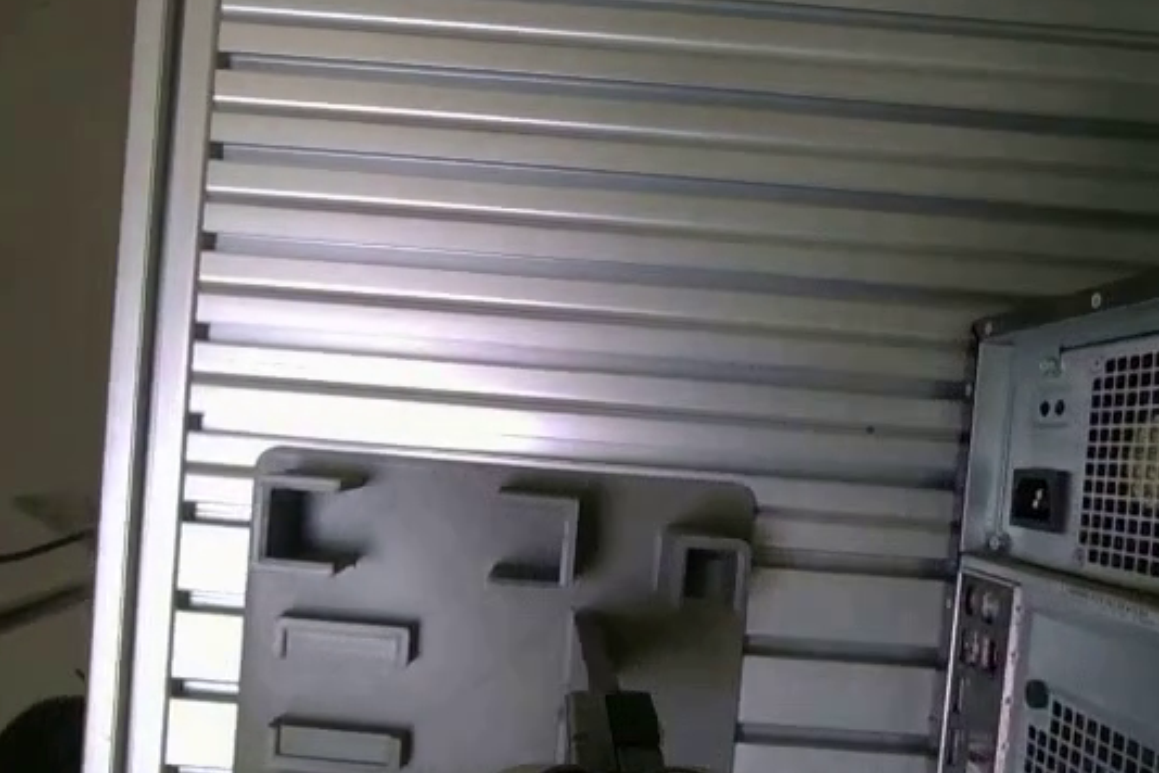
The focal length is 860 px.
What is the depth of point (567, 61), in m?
0.369
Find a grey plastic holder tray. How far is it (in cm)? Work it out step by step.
Position in the image: (417, 587)
Opposite edges: (244, 647), (738, 686)
Apparent size = √((738 - 244)² + (686 - 647)²) = 496 px
Actual size ≈ 21.4 cm
Depth = focal length × actual size / apparent size = 860 × 21.4 / 496 = 37.1 cm
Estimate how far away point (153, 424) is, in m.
0.378
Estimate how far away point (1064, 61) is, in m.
0.365
